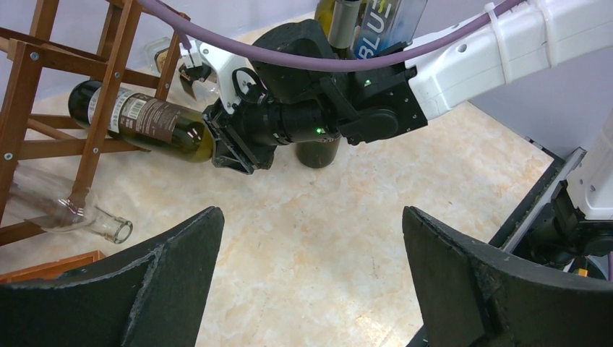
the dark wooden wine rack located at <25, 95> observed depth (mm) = 307
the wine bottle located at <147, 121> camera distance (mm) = 413
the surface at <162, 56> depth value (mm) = 572
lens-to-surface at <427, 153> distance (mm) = 607
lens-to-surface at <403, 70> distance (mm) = 279
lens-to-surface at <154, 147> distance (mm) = 434
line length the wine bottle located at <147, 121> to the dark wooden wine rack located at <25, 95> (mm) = 125
